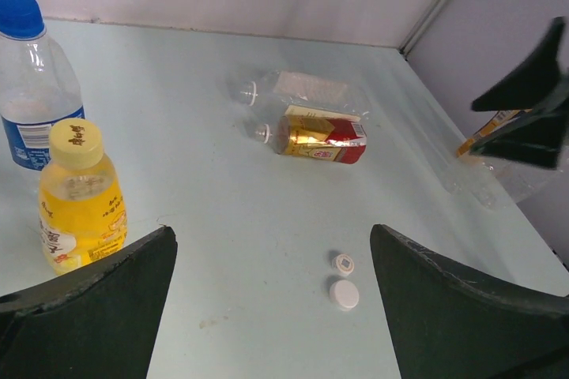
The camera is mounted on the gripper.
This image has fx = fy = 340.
[request] To push the bottle located at (81, 199) aside, should the gripper travel along the left or right part of the frame?
[reply] left
[request] Seen from the wrist camera, if the gripper carried a box over to the bottle located at (81, 199), which way would the gripper move, left or right?
[reply] left
[request] Sweeping left in the camera image, does the gripper travel away from or toward the small white cap located at (343, 292)?
[reply] away from
[request] Suppose a lens blur is added that grows stronger with distance from the camera. Which of the small white cap located at (343, 292) or the bottle located at (81, 199) would be less blurred?
[reply] the bottle
[request] If the two were slid sideways, each keeping its distance from the camera, until they overlapped in the picture, which of the bottle located at (81, 199) or the small white cap located at (343, 292) would be partly hidden?
[reply] the small white cap
[request] Suppose the image is mirrored top-to-bottom; is the bottle located at (81, 199) then positioned lower in it than the small white cap located at (343, 292)?
[reply] yes
